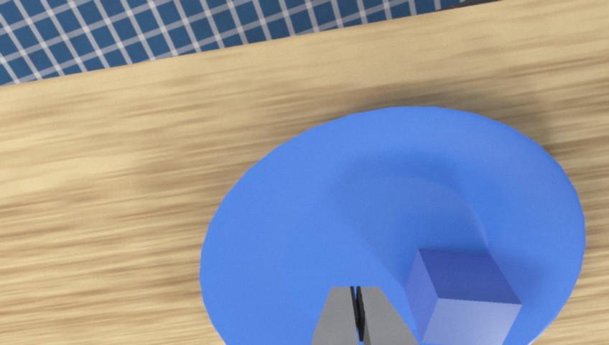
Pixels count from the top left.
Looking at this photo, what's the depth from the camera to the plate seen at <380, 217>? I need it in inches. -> 11.0
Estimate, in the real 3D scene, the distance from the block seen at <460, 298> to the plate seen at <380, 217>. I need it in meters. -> 0.069
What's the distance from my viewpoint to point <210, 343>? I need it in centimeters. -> 33.9
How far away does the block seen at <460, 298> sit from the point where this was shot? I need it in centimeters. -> 25.2
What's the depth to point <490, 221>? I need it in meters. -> 0.280
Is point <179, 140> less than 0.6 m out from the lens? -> yes
